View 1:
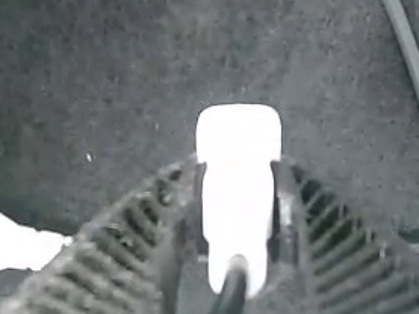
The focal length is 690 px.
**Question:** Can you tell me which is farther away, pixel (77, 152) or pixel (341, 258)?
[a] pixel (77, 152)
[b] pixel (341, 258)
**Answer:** a

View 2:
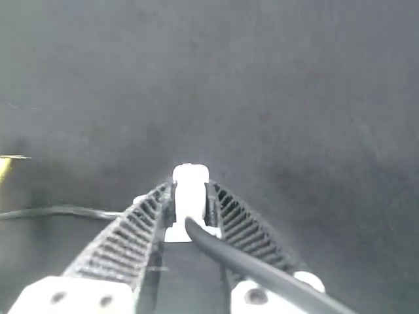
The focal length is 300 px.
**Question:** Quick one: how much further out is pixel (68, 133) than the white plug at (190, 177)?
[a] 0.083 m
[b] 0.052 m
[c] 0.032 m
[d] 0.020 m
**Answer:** a

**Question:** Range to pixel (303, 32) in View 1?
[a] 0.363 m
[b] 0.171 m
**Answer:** b

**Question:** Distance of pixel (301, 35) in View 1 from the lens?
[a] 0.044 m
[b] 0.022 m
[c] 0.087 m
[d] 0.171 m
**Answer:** d

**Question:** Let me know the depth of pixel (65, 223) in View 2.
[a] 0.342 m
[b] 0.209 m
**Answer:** b

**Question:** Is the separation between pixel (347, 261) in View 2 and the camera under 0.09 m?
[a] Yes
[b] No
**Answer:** b

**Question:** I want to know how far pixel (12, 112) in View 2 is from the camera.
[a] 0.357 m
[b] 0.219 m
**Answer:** b

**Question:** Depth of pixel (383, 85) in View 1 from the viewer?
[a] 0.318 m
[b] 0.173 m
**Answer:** b

